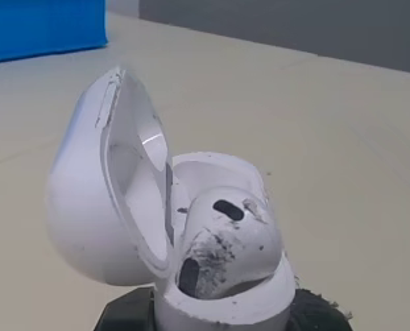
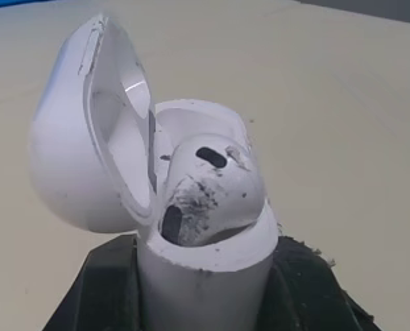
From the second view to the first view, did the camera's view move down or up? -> up
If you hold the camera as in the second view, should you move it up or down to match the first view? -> up
